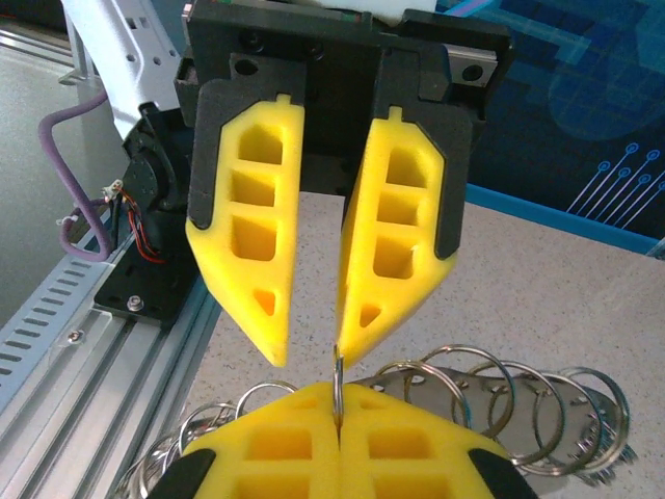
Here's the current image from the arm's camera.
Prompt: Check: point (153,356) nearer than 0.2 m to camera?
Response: No

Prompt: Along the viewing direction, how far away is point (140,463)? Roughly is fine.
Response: Roughly 0.27 m

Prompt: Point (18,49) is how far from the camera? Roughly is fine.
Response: Roughly 0.60 m

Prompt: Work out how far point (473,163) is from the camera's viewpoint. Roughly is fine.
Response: Roughly 0.67 m

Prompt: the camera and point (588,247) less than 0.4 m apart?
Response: No

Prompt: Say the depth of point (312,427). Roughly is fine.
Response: Roughly 0.07 m

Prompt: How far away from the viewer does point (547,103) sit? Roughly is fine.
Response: Roughly 0.59 m

